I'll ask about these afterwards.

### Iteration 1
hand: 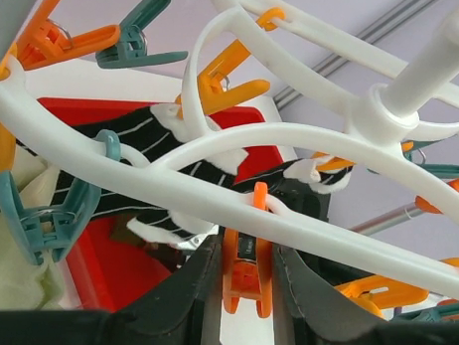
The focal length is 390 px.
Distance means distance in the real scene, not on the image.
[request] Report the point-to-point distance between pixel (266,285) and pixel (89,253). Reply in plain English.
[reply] Roughly 324 millimeters in a straight line.
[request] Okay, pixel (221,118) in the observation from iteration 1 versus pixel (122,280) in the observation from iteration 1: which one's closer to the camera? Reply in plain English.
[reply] Pixel (122,280) in the observation from iteration 1, by the look of it.

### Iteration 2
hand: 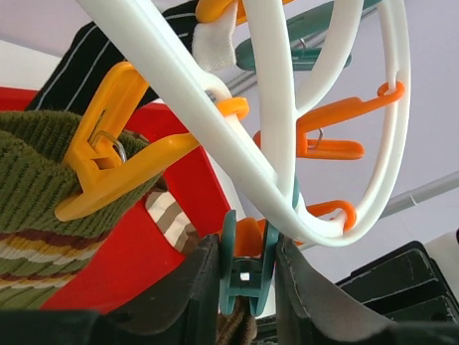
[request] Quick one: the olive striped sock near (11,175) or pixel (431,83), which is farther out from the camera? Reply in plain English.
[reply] Pixel (431,83), I'd say.
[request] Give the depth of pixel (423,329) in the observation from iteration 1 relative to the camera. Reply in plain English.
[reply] Roughly 32 millimeters from the viewpoint.
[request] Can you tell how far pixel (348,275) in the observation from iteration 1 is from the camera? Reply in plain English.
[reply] 381 millimeters.
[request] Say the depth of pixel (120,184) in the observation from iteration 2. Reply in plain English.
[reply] It's roughly 159 millimeters from the lens.
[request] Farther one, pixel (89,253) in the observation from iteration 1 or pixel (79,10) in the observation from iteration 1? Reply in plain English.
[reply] The more distant is pixel (79,10) in the observation from iteration 1.
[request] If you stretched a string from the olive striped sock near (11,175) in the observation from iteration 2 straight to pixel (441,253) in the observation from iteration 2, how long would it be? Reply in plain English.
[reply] Best guess: 235 millimeters.
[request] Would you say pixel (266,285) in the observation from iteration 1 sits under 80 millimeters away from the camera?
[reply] No.
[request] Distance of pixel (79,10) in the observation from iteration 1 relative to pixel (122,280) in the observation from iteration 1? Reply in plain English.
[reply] Approximately 367 millimeters.
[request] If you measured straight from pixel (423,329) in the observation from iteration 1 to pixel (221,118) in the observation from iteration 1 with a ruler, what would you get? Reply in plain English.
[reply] roughly 720 millimeters
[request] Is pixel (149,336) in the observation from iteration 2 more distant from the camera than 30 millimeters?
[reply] Yes.
